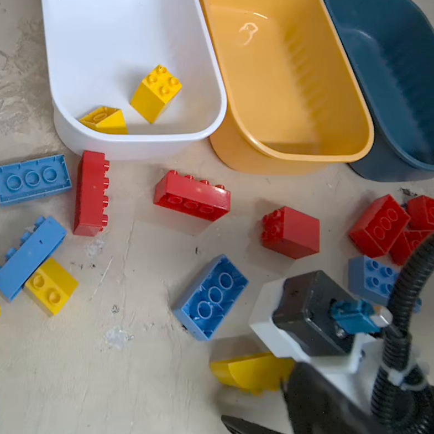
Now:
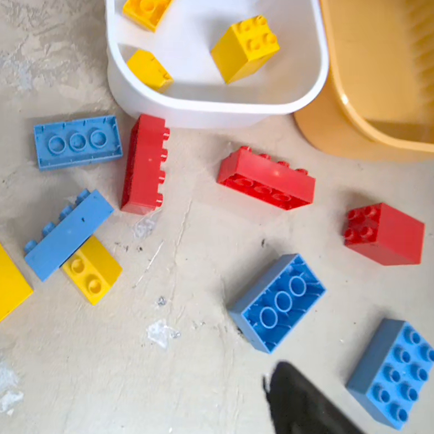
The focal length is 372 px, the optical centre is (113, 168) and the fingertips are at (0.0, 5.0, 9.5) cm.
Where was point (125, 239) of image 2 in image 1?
[79, 259]
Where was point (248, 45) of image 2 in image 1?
[160, 91]
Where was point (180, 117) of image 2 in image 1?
[117, 150]
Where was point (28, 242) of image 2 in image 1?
out of view
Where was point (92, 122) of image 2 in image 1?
[43, 161]
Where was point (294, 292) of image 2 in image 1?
[223, 286]
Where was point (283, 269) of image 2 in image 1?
[213, 268]
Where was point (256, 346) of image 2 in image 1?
[198, 337]
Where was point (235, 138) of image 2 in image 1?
[164, 165]
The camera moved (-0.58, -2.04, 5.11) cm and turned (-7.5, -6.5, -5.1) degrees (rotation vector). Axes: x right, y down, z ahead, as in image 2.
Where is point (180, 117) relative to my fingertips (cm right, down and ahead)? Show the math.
Match in image 1: (117, 150)
Lens distortion: small, but non-square pixels can throw off triangulation
Depth ≈ 27.5 cm
Right of the camera ≈ 5.0 cm
Down from the camera ≈ -3.6 cm
Offset = (right, down, depth) - fingertips = (5.0, -3.6, 27.5) - (0.0, 5.0, 9.5) = (5.0, -8.6, 18.0) cm
Would closing now pinch that exact spot? no
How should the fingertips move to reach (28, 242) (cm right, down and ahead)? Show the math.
Match in image 1: out of view, so can't triangulate
Depth ≈ 24.2 cm
Right of the camera ≈ -5.5 cm
Down from the camera ≈ 4.5 cm
Offset = (right, down, depth) - fingertips = (-5.5, 4.5, 24.2) - (0.0, 5.0, 9.5) = (-5.5, -0.5, 14.7) cm
Would closing now pinch that exact spot? no
